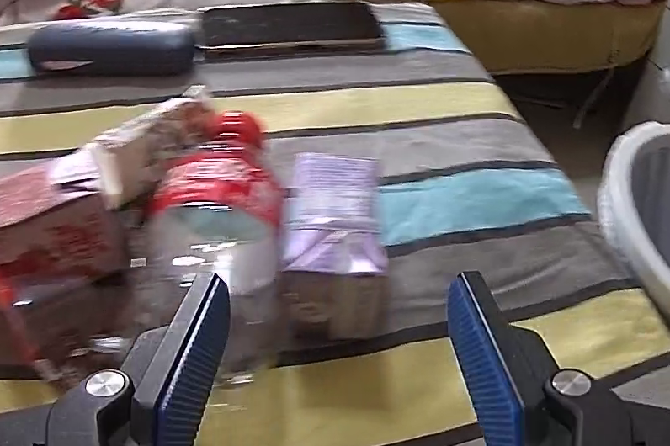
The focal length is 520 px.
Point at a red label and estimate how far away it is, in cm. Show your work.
Position in the image: (215, 176)
Edges: (164, 178), (282, 191)
Apparent size = √((282 - 164)² + (191 - 178)²) = 119 px
Physical size ≈ 5.2 cm
Distance = focal length · physical size / apparent size = 520 · 5.2 / 119 = 22.7 cm
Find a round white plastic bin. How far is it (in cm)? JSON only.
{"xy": [664, 172], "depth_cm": 38.3}
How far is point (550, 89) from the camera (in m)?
1.274
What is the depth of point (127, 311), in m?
0.205
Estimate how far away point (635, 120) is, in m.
1.105
